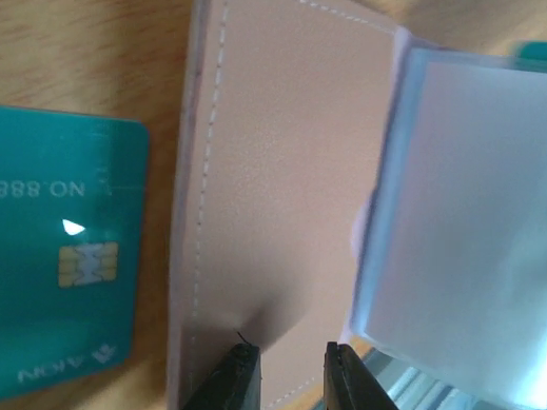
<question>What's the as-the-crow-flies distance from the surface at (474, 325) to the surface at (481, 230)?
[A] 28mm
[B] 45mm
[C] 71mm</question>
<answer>[A]</answer>
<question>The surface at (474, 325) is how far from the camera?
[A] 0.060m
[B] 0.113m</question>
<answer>[B]</answer>
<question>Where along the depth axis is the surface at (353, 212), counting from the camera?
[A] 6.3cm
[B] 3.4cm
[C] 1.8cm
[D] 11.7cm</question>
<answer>[D]</answer>
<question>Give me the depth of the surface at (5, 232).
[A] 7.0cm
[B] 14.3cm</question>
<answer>[A]</answer>
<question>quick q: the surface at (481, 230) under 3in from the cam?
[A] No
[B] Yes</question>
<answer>[A]</answer>
